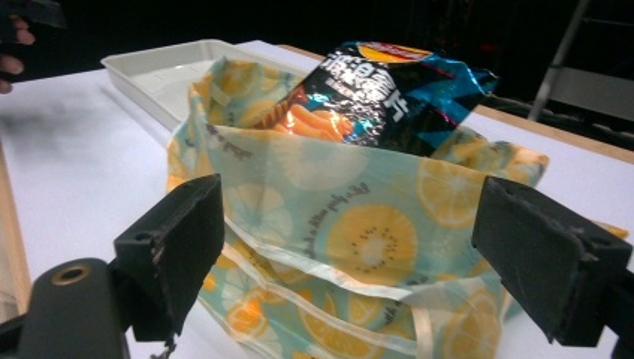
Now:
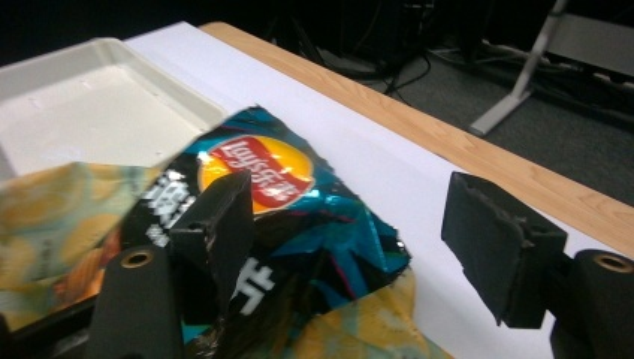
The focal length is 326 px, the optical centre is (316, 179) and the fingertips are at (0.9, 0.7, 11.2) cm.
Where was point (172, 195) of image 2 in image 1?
[343, 61]
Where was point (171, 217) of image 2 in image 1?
[343, 71]
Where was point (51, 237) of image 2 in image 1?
[234, 111]
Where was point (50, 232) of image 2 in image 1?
[234, 107]
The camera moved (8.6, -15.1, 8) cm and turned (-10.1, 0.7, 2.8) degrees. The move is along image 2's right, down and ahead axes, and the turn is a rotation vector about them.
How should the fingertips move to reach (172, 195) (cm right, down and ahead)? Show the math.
Same point in image 1: (343, 61)
Lens distortion: small
With the camera's turn undone = (343, 61) rotated by (10.1, -0.7, -2.8) degrees = (333, -10)
Parallax in y = -10 - 195 = -205 px
Pixels from centre = -10 - 179 = -189 px
Depth = (focal length * move down - pixels from centre * move ahead) / parallax = (326 * (-15.1) - (-189) * 8) / (-205) = (-4922.6 - (-1512)) / (-205) = -3410.6 / (-205) = 16.6 cm
Right of the camera = (x - centre x) * depth / focal length = (172 - 316) * 16.6 / 326 = -7.3 cm
Down from the camera = (y - centre y) * depth / focal length = (195 - 179) * 16.6 / 326 = 0.8 cm
Offset = (right, down, depth) - fingertips = (-7.3, 0.8, 16.6) - (0.9, 0.7, 11.2) = (-8.2, 0.1, 5.4) cm
Between the fingers? no
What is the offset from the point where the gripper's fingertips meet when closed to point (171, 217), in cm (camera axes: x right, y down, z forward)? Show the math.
Same point in image 1: (343, 71)
Lens distortion: small
With the camera's turn undone = (343, 71) rotated by (10.1, -0.7, -2.8) degrees = (334, 1)
Parallax in y = 1 - 217 = -216 px
Pixels from centre = 1 - 179 = -178 px
Depth = (focal length * move down - pixels from centre * move ahead) / parallax = (326 * (-15.1) - (-178) * 8) / (-216) = (-4922.6 - (-1424)) / (-216) = -3498.6 / (-216) = 16.2 cm
Right of the camera = (x - centre x) * depth / focal length = (171 - 316) * 16.2 / 326 = -7.2 cm
Down from the camera = (y - centre y) * depth / focal length = (217 - 179) * 16.2 / 326 = 1.9 cm
Offset = (right, down, depth) - fingertips = (-7.2, 1.9, 16.2) - (0.9, 0.7, 11.2) = (-8.1, 1.2, 5.0) cm
Between the fingers? no
